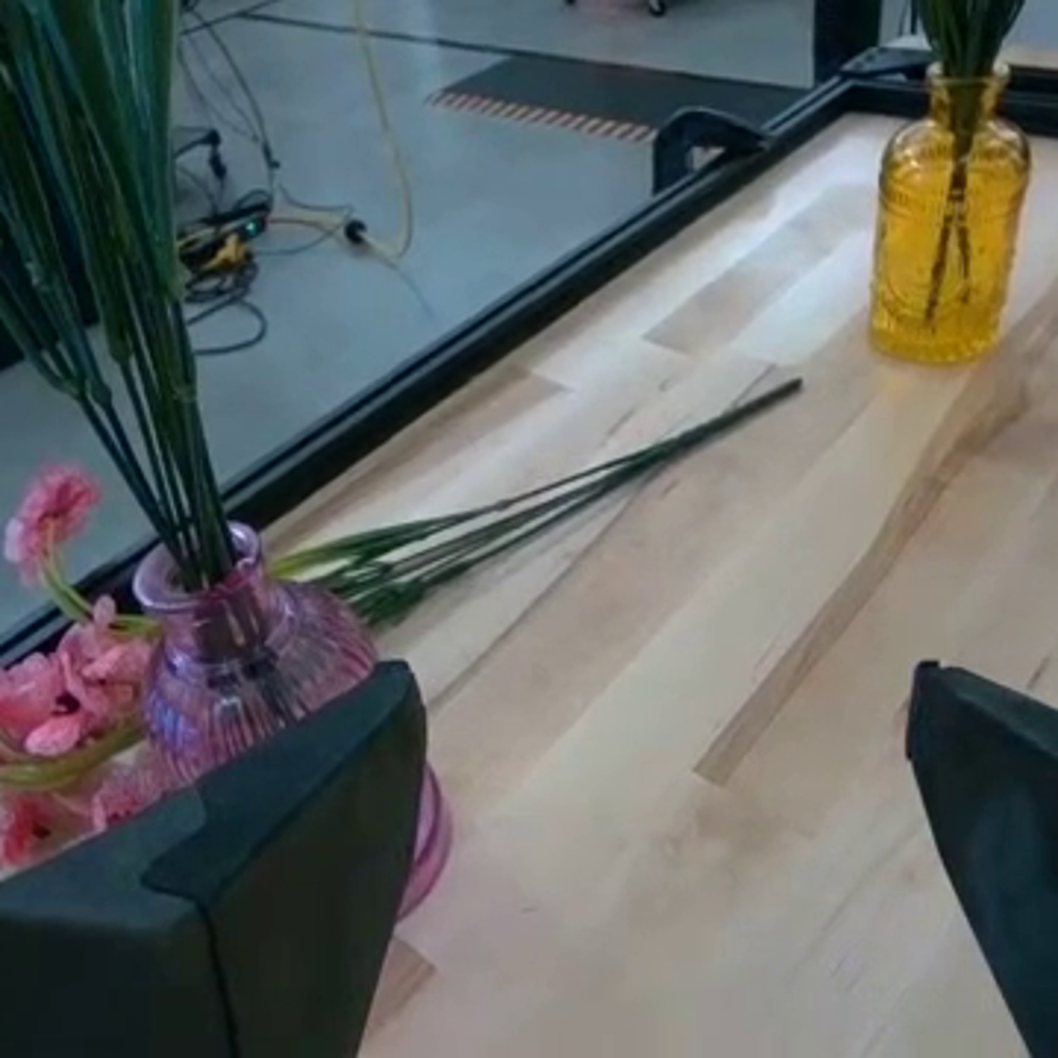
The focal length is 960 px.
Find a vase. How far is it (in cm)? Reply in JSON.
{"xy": [953, 166], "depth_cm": 41.3}
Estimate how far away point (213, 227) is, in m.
2.823
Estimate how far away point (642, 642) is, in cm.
35.4
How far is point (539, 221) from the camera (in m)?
2.602
